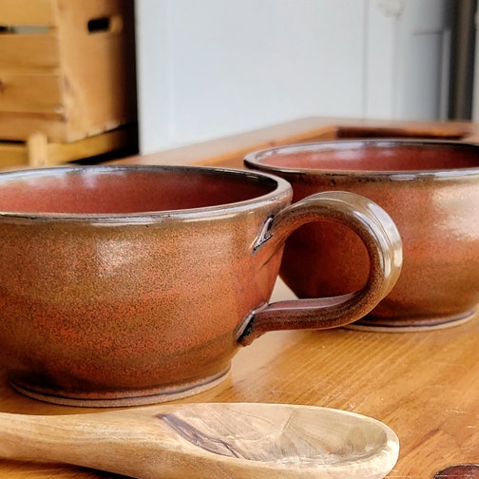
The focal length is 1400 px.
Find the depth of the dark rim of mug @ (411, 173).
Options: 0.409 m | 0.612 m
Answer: 0.612 m
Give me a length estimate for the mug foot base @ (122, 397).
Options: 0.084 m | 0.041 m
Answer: 0.084 m
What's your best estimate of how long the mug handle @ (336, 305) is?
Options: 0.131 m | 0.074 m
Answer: 0.074 m
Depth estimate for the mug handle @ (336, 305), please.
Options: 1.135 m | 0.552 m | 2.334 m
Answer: 0.552 m
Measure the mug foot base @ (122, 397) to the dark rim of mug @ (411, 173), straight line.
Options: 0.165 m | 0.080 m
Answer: 0.165 m
